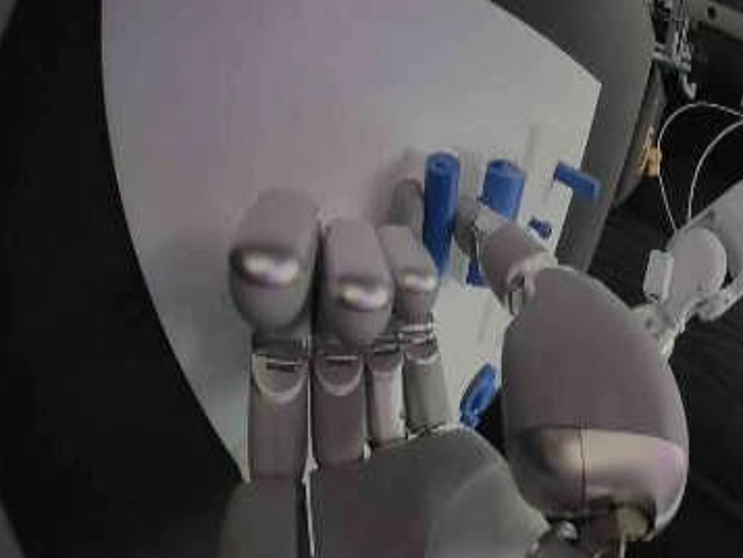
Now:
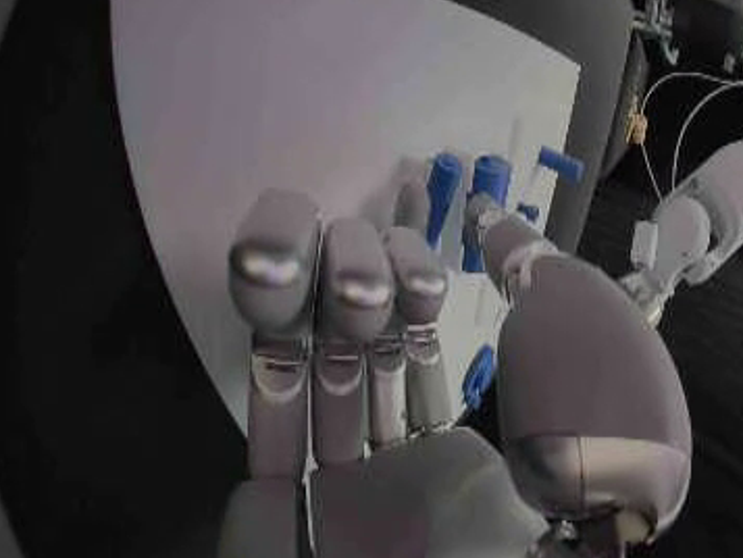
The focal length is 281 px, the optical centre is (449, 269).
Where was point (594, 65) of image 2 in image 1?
[614, 86]
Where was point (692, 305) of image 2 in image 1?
[701, 344]
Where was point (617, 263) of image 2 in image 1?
[628, 292]
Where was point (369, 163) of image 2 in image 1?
[371, 149]
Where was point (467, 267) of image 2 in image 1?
[471, 280]
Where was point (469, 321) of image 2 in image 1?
[471, 339]
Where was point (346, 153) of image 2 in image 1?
[346, 134]
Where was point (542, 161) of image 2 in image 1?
[557, 177]
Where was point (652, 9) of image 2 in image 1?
[672, 41]
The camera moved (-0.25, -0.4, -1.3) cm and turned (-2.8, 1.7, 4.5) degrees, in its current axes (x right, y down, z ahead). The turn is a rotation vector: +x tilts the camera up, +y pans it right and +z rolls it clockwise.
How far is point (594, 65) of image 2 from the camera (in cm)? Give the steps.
In image 1: (614, 86)
Lens distortion: too large to triangulate
Estimated depth ~ 32.9 cm
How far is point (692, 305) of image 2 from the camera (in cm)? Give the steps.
In image 1: (701, 344)
Lens distortion: too large to triangulate
Estimated depth ~ 141.5 cm
